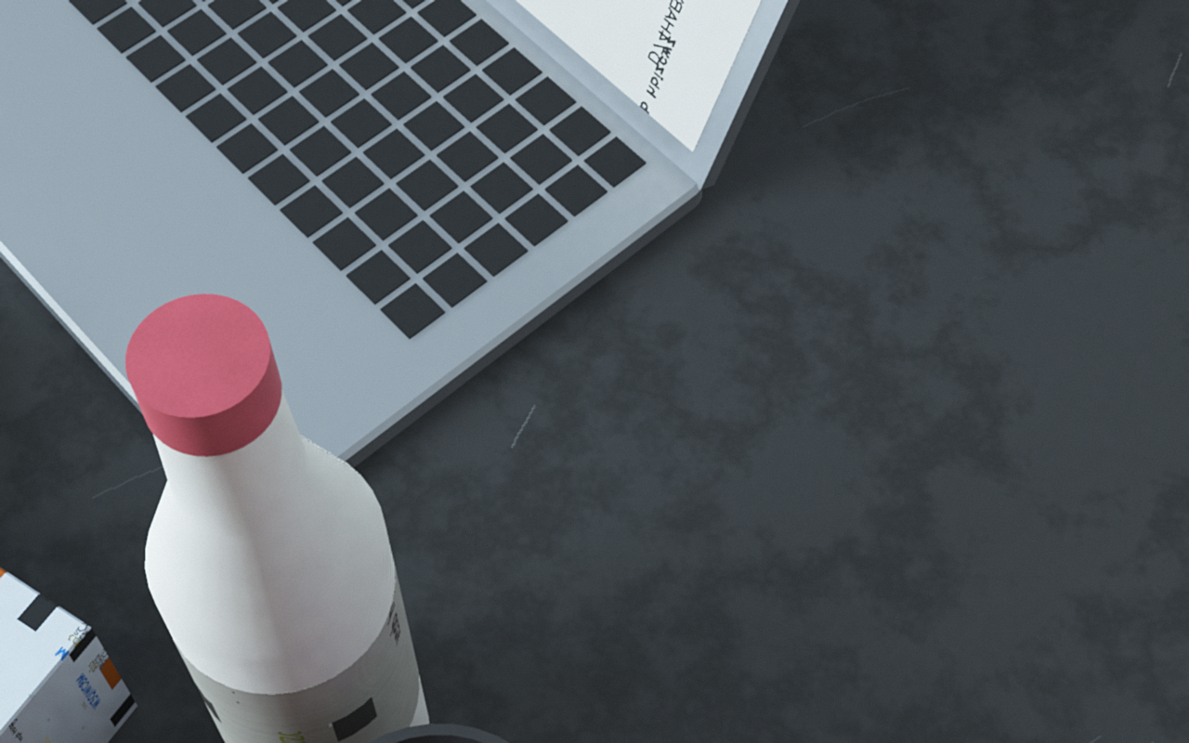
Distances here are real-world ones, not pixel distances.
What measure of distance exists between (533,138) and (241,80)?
11.3 cm

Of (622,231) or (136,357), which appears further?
(622,231)

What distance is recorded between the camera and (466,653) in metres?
0.608

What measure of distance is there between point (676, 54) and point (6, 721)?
0.319 m

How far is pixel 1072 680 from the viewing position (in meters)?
0.602

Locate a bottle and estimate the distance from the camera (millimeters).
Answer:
(266, 543), 437 millimeters

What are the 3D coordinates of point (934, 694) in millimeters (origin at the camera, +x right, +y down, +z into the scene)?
(107, 102, 600)

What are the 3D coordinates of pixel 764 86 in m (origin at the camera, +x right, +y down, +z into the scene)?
(0.065, -0.108, 0.724)

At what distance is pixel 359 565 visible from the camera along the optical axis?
18.21 inches

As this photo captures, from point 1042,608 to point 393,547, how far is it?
0.212m

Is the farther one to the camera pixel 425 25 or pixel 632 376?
pixel 425 25

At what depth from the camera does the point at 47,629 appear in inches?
21.40

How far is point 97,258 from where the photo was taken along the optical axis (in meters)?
0.671

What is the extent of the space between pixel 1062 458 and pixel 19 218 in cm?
37.5

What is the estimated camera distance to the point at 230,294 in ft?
2.176

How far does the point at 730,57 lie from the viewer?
65.8 centimetres

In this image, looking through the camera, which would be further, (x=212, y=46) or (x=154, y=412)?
(x=212, y=46)

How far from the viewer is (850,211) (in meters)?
0.695
